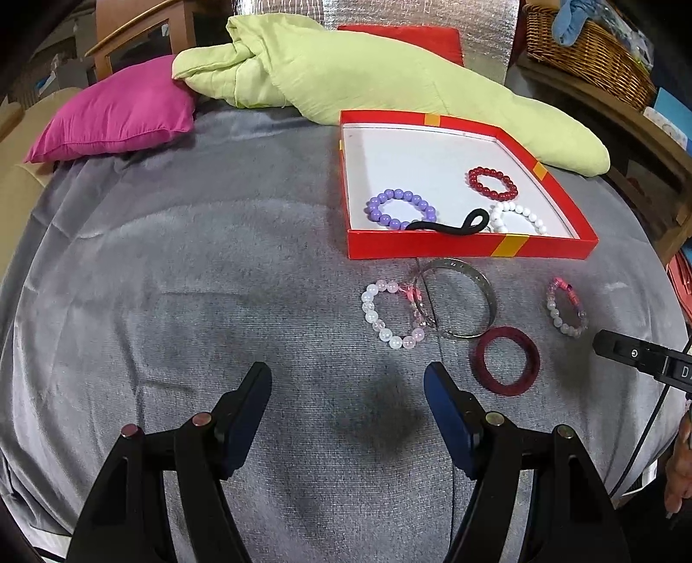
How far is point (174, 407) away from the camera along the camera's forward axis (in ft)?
0.424

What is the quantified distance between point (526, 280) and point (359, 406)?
6.55 inches

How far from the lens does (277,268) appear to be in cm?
18.9

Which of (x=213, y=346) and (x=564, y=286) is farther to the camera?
(x=564, y=286)

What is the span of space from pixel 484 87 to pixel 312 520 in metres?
0.565

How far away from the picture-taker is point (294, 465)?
0.117 meters

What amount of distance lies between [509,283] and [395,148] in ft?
0.717

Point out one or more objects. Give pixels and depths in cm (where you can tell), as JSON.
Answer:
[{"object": "grey blanket", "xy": [216, 282], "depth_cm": 18.1}, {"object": "purple bead bracelet", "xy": [399, 209]}, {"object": "pale pink bead bracelet", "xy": [389, 314]}, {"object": "green quilt", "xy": [346, 74], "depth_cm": 28.3}, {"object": "black hair tie", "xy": [461, 229]}, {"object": "white bead bracelet", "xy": [518, 218]}]

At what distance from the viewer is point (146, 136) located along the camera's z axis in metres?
0.290

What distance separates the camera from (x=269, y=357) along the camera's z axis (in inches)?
5.89

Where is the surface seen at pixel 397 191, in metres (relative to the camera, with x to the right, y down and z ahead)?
(0.048, -0.098, 0.230)

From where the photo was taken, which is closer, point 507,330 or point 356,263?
point 507,330

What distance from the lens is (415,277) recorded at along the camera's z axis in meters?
0.185

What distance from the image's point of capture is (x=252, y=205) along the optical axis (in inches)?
9.12

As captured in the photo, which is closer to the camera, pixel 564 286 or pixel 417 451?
pixel 417 451

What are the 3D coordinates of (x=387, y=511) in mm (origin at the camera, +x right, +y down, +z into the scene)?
(22, 112, 104)

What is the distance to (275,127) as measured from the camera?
1.215 ft

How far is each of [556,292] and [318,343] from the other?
202 millimetres
